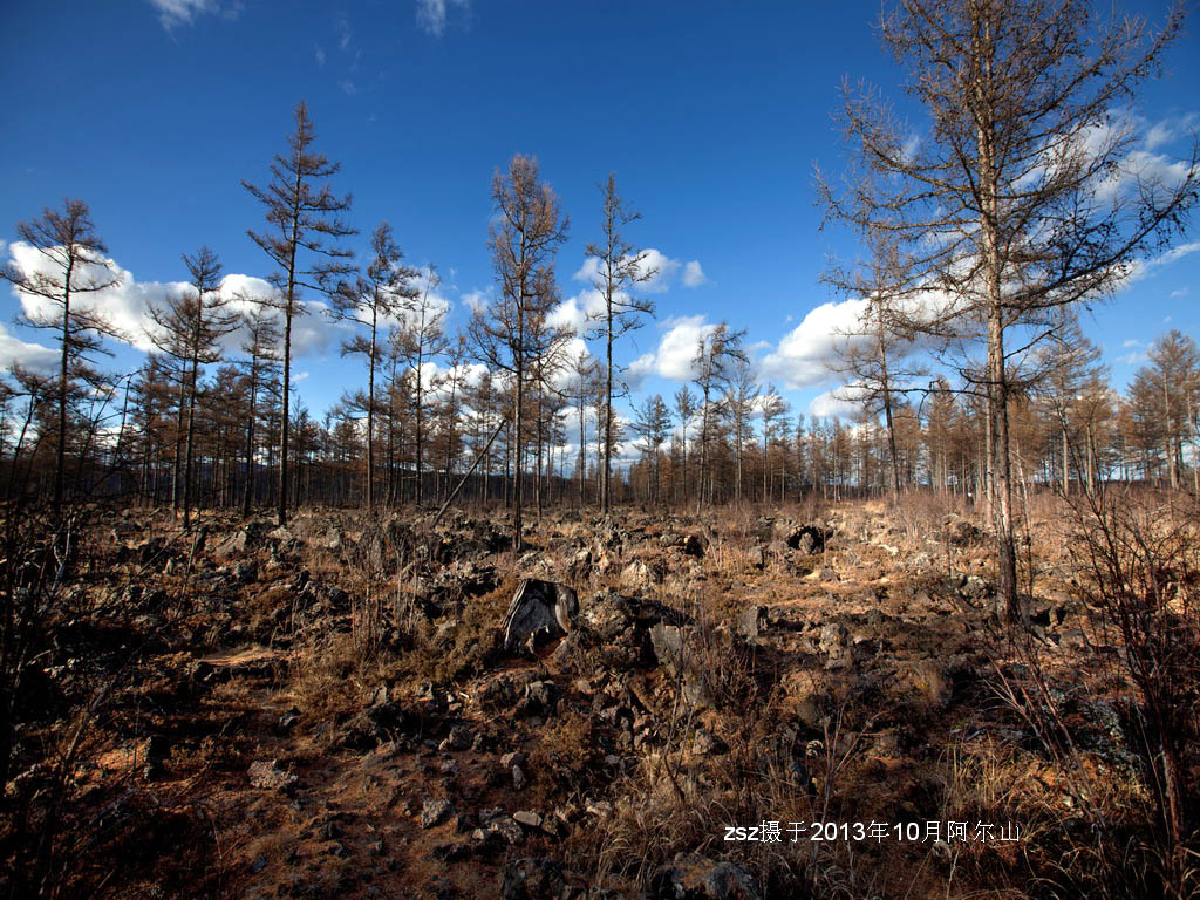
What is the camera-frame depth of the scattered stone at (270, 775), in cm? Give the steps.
Opposite edges: (247, 773), (298, 778)
Real size parallel to the image plane ~ 40.2 cm
Apparent size = sqrt((298 - 247)**2 + (778 - 773)**2) = 51 px
Focal length ~ 490 px
Depth = focal length * real size / apparent size = 490 * 40.2 / 51 = 386.2 cm
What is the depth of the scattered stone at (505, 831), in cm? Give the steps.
Opposite edges: (489, 821), (523, 841)
Real size parallel to the image plane ~ 28.3 cm
Apparent size = sqrt((523 - 489)**2 + (841 - 821)**2) = 39 px
Depth = focal length * real size / apparent size = 490 * 28.3 / 39 = 355.6 cm
